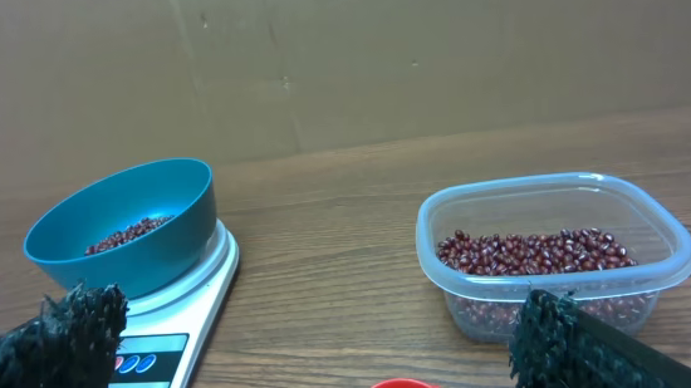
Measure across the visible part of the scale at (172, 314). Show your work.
True size ≈ 6.5 cm
Opposite edges: (144, 295), (213, 325)
Apparent size = √((213 − 144)² + (325 − 295)²) = 75 px
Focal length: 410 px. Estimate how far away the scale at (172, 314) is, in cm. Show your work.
Distance from the camera = focal length × true size / apparent size = 410 × 6.5 / 75 = 35.5 cm
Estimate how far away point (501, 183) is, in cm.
32.9
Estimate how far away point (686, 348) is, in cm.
25.4
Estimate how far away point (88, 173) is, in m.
0.741
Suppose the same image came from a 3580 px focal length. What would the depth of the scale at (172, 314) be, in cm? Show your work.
Distance from the camera = focal length × true size / apparent size = 3580 × 6.5 / 75 = 310.3 cm
